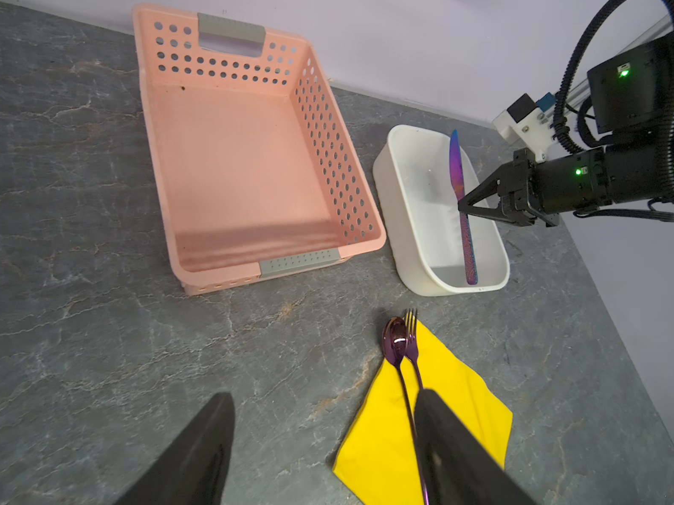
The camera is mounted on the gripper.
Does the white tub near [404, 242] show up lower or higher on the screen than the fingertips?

In the image, the white tub near [404, 242] appears higher than the fingertips.

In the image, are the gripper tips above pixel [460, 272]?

No.

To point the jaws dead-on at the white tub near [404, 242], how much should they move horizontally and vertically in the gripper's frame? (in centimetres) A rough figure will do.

You'd move 12 centimetres right and 8 centimetres down.

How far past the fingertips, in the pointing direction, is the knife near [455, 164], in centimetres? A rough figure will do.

It's 36 centimetres.

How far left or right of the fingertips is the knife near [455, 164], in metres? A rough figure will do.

It's 0.20 metres right.

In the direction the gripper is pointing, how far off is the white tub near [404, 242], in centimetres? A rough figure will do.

28 centimetres more.

